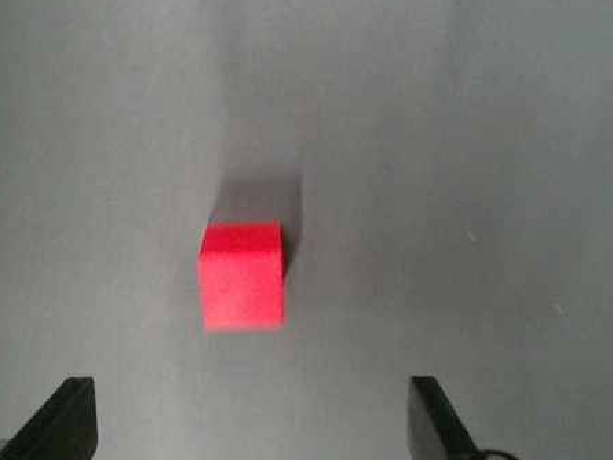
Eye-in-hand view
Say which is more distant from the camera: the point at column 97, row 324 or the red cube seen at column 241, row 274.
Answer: the point at column 97, row 324
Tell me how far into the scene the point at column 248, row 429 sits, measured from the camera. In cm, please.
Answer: about 30 cm
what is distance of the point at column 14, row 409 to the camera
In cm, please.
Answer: about 28 cm
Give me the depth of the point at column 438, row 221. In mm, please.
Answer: about 258 mm
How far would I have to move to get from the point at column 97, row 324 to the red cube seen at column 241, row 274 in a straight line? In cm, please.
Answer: about 10 cm
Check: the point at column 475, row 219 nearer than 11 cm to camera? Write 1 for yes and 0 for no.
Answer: 0
